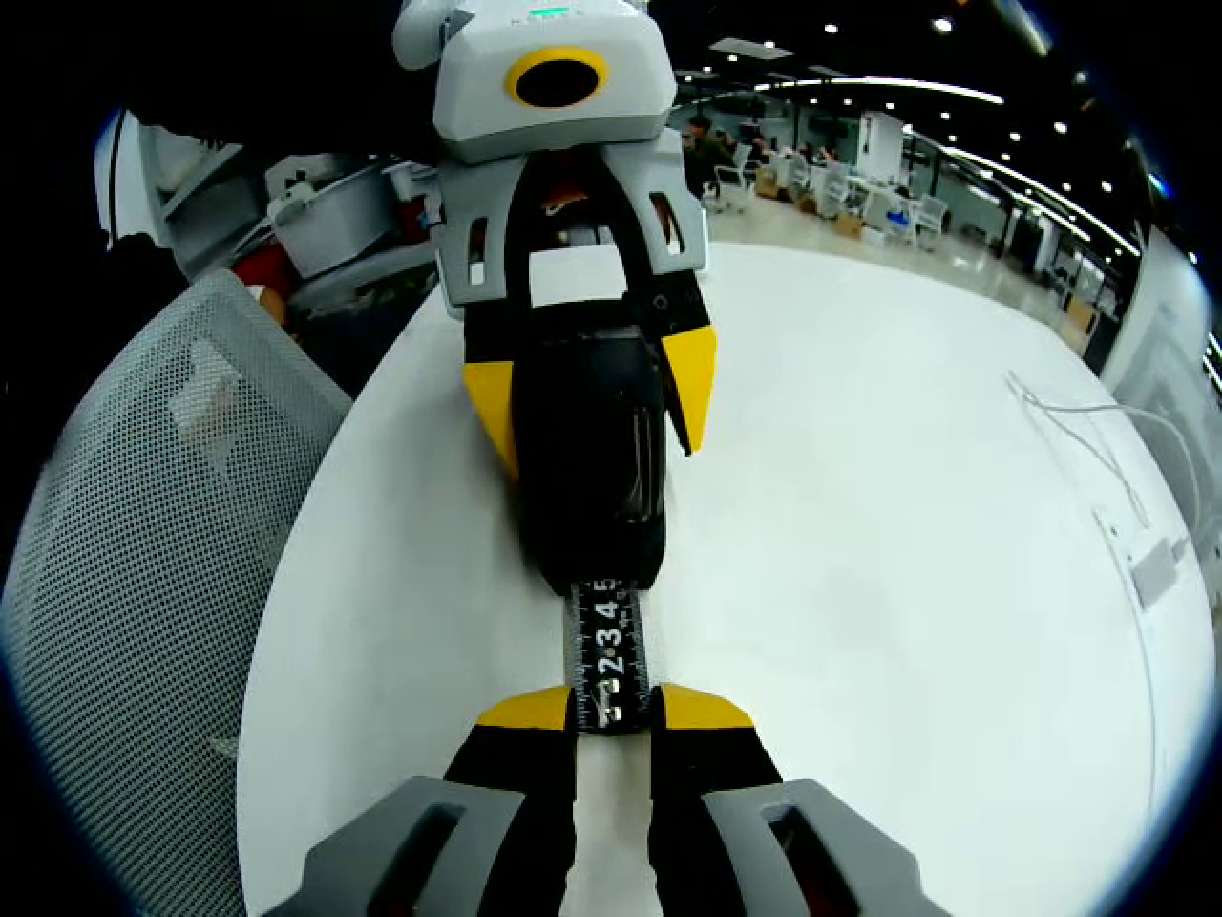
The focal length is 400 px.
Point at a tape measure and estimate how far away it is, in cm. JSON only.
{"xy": [604, 606], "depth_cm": 13.4}
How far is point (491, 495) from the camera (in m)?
0.185
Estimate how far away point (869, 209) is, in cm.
252.2
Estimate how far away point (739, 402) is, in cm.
21.4
